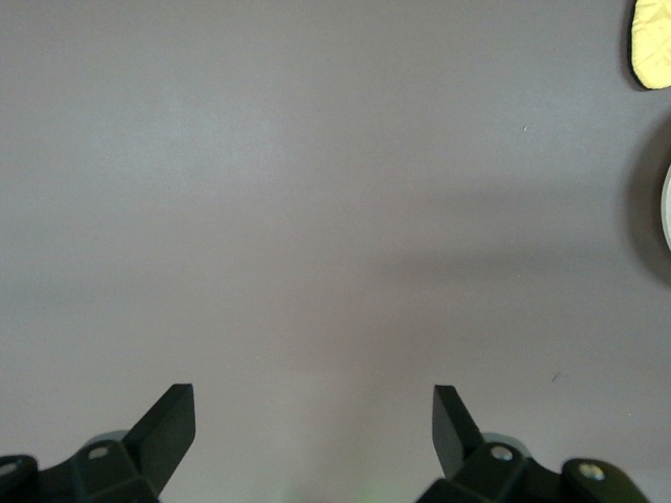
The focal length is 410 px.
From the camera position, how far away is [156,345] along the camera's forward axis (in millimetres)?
620

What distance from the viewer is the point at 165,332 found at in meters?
0.616

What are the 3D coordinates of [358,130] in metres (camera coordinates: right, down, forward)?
(0.026, -0.169, 0.546)

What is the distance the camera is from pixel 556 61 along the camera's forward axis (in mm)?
524

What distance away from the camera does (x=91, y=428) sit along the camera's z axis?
2.147 ft

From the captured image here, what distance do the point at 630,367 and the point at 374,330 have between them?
400mm

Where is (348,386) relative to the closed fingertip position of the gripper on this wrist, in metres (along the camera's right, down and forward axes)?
(0.026, 0.140, 0.467)

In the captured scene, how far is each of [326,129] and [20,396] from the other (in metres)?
0.637

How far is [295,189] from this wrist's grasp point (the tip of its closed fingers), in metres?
0.432

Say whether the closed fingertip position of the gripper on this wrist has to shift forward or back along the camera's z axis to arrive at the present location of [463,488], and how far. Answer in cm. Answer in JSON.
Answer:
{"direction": "back", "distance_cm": 7.8}

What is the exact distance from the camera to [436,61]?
52.6 centimetres

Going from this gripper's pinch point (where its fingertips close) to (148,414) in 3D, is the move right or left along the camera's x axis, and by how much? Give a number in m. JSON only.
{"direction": "left", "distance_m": 0.049}

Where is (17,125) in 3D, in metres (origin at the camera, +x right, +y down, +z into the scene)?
(-0.439, -0.179, 0.550)

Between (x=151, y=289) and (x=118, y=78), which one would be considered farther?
(x=151, y=289)

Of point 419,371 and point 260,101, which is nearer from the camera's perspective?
point 260,101

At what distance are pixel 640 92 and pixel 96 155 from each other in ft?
2.416

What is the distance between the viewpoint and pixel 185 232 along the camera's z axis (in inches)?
22.85

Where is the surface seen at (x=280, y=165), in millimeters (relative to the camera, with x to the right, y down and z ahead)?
(-80, -125, 557)

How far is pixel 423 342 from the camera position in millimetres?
613

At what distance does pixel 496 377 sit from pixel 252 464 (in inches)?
16.51

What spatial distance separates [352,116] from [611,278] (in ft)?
1.447

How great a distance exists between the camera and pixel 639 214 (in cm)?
56.7

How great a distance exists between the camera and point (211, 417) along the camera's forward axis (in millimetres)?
648

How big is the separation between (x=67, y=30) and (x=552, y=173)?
0.670m
